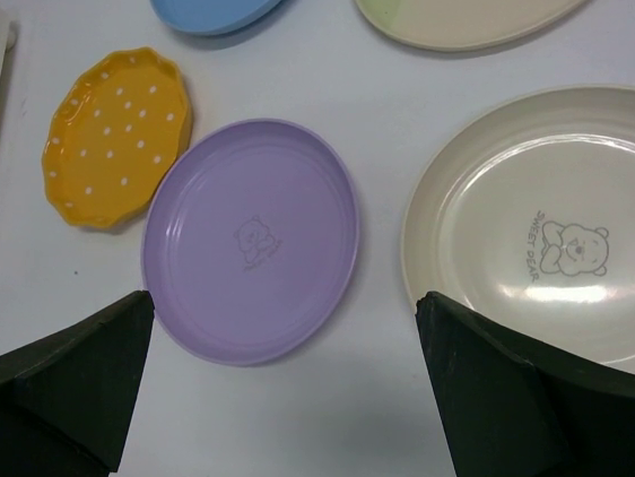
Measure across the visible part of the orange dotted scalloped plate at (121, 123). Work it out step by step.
True span: about 19.1 cm
Edge pixels: (61, 215), (169, 60)
Span in pixels = sqrt((169 - 61)^2 + (215 - 60)^2) = 189 px
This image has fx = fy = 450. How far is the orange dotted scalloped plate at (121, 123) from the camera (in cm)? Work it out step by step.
Distance = focal length * true span / span in pixels = 450 * 19.1 / 189 = 45.5 cm
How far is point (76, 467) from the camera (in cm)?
9.5
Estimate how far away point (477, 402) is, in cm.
10.3
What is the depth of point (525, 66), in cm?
31.1
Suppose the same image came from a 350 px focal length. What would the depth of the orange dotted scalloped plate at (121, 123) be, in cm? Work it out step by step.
Distance = focal length * true span / span in pixels = 350 * 19.1 / 189 = 35.4 cm
